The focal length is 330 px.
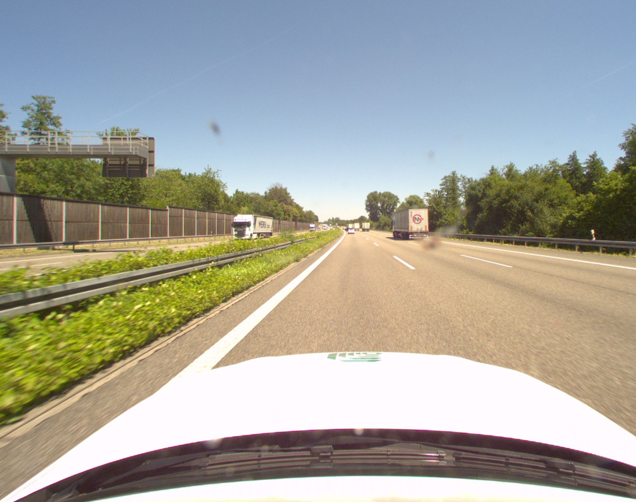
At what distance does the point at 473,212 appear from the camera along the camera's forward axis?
43.5m

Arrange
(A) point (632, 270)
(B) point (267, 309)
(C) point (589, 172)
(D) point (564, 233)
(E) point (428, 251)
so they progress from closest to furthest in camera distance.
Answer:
(B) point (267, 309)
(A) point (632, 270)
(E) point (428, 251)
(D) point (564, 233)
(C) point (589, 172)

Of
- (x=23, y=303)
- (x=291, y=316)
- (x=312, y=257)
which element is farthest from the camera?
(x=312, y=257)

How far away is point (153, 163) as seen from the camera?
2598 centimetres

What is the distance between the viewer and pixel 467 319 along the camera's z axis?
5.43 metres

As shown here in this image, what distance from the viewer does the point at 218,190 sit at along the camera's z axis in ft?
213

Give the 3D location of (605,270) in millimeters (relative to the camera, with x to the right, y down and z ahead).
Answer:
(9671, 662, 10404)

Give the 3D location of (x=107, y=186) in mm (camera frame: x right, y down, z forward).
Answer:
(-22440, -7038, 38019)

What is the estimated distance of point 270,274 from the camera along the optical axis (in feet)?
38.1

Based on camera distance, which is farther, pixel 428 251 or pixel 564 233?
pixel 564 233

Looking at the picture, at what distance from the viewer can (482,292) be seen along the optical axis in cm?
752

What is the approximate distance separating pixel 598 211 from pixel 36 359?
1099 inches

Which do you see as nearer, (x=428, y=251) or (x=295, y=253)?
(x=295, y=253)

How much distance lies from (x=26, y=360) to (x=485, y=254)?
60.6 ft

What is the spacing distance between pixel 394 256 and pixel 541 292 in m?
10.9

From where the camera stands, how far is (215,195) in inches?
2518

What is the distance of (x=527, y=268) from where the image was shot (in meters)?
11.6

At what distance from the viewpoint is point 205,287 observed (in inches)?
314

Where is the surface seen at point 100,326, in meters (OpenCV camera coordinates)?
(-2.93, 0.99, 4.95)

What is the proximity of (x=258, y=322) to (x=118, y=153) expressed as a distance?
23969 mm

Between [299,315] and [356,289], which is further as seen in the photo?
[356,289]

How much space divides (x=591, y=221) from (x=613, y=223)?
5.93 feet

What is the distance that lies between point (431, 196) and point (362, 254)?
5096 cm
